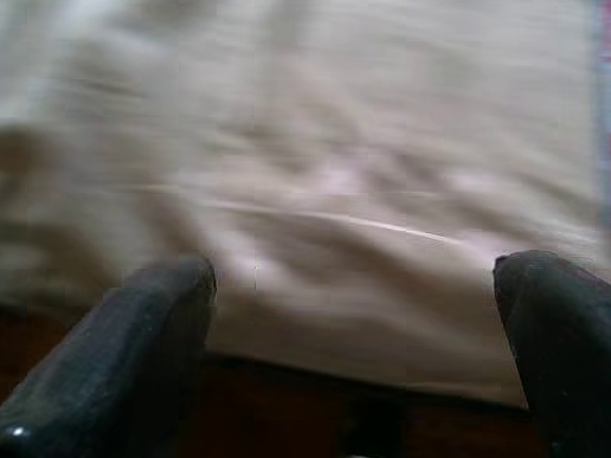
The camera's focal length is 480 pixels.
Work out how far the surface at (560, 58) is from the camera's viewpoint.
Around 26.3 centimetres

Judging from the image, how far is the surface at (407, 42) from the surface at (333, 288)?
Around 15.0 centimetres

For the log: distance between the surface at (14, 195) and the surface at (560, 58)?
Around 32.4 centimetres

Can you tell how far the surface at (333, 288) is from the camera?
Around 26.3 centimetres

